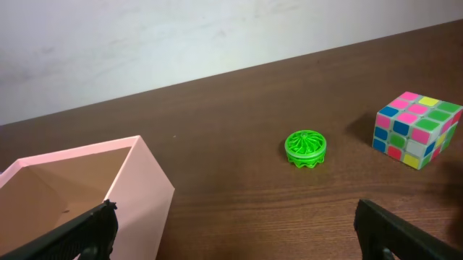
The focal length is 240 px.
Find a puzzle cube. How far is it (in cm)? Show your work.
Pixel: (417, 121)
Endpoints: (377, 113), (449, 141)
Apparent size = √((449 − 377)² + (141 − 113)²) = 77 px
Physical size ≈ 8.4 cm
Depth = focal length × physical size ÷ apparent size = 240 × 8.4 ÷ 77 = 26.2 cm
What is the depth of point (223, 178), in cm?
32.6
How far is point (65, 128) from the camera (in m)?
0.607
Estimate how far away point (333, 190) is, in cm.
26.7
